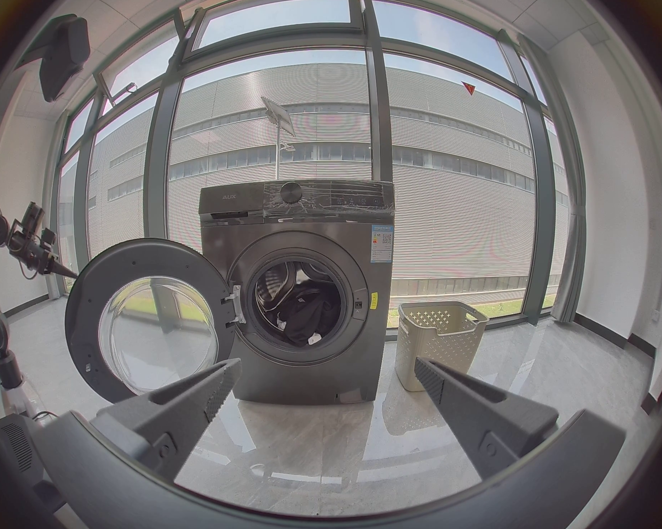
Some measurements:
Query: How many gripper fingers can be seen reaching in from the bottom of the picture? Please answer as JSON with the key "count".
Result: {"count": 2}
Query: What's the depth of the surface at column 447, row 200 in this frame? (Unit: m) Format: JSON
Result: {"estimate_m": 0.998}
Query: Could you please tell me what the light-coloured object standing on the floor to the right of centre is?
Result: It is a plastic laundry basket with holes in its sides.
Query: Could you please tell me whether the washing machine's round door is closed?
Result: No, the door is open.
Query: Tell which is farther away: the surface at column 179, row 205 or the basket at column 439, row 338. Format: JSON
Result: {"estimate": "surface at column 179, row 205"}
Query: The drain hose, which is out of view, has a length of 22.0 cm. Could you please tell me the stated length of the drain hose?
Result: 22.0 cm
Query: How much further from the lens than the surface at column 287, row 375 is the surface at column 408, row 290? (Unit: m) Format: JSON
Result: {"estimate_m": 0.501}
